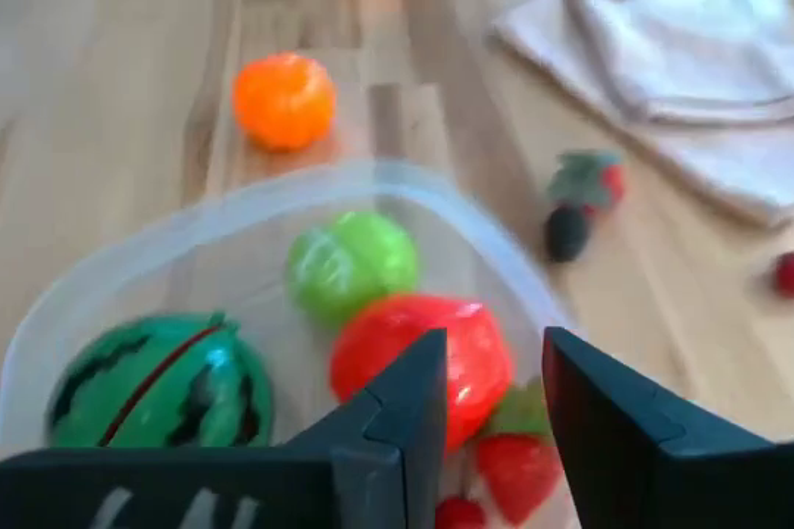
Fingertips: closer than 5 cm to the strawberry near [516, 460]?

nope

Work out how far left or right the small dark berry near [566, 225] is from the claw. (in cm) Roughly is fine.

4 to the right

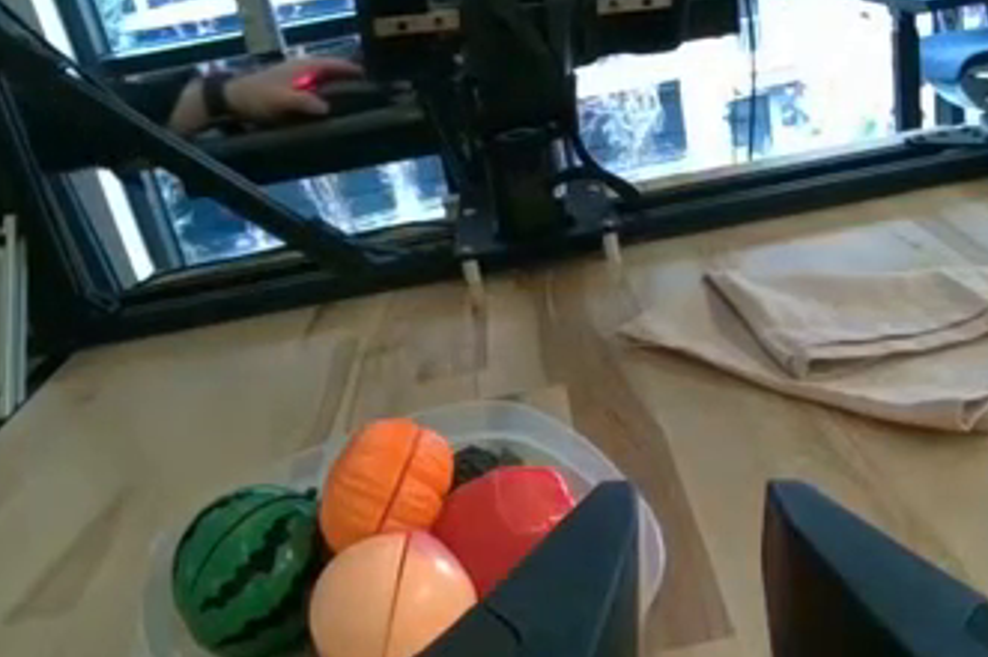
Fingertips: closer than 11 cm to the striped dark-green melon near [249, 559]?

nope

